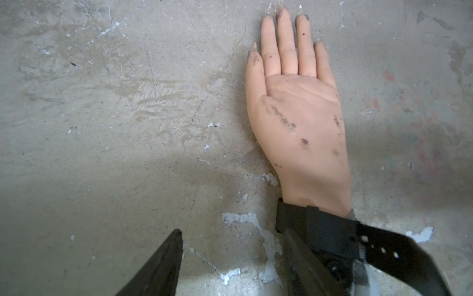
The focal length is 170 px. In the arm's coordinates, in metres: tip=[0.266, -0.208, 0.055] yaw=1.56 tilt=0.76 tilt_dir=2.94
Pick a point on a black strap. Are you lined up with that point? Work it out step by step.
Black strap: at (337, 235)
Where the gripper would land if lowered vertically: (225, 225)
Gap right in the image ≈ 0.062 m
Gap up in the image ≈ 0.000 m
Image right, in the arm's axes = (cos(yaw), sin(yaw)) = (cos(1.56), sin(1.56)) = (0.011, 1.000)
Image up, in the arm's axes = (-sin(yaw), cos(yaw)) = (-1.000, 0.011)
Move = gap right * image right + gap up * image up = 0.062 * (0.011, 1.000) + 0.000 * (-1.000, 0.011) = (0.001, 0.062) m
Goal = tip + move = (0.266, -0.208) + (0.001, 0.062) = (0.267, -0.146) m
Length of the move = sqrt(0.001^2 + 0.062^2) = 0.062 m
Lined up (within 0.02 m)? 0.062 >= 0.02, so no
